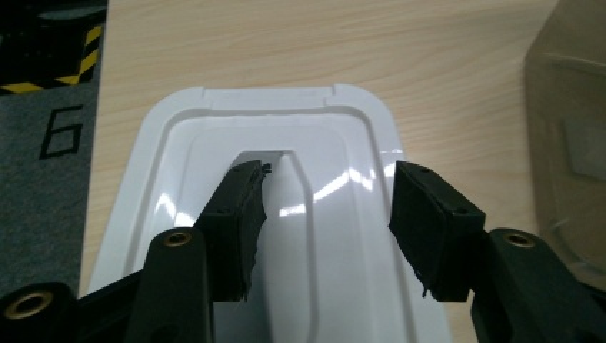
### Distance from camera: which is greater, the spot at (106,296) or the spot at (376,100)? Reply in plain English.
Comparing how far the spot at (106,296) and the spot at (376,100) are from the camera, the farther is the spot at (376,100).

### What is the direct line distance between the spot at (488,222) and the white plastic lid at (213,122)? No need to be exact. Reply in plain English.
The direct distance between the spot at (488,222) and the white plastic lid at (213,122) works out to 19 cm.

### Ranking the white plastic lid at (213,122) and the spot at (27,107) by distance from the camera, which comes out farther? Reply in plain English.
Out of the white plastic lid at (213,122) and the spot at (27,107), the one further from the camera is the spot at (27,107).

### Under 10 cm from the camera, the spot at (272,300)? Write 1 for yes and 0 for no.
0

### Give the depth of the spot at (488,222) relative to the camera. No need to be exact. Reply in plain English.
The camera depth at the spot at (488,222) is 18 cm.

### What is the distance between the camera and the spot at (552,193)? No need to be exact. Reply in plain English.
Measured from the camera, the spot at (552,193) is 19 cm away.

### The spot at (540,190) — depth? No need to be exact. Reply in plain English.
From where the picture was taken, the spot at (540,190) is about 19 cm away.

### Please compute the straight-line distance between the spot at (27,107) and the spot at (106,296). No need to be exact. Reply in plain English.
A string stretched from the spot at (27,107) to the spot at (106,296) would measure 132 cm.

